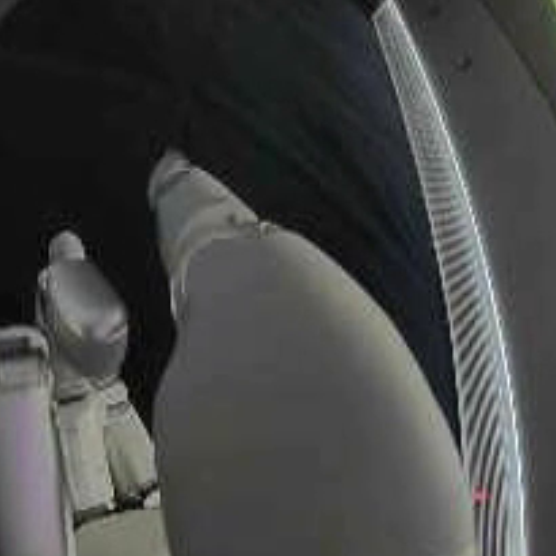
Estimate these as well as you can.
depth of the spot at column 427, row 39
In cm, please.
about 251.0 cm
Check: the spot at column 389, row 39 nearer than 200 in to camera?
yep
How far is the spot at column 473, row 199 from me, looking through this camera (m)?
about 1.979 m
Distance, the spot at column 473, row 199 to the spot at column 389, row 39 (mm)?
about 1512 mm
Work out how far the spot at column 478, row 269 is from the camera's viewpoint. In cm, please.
about 185.6 cm
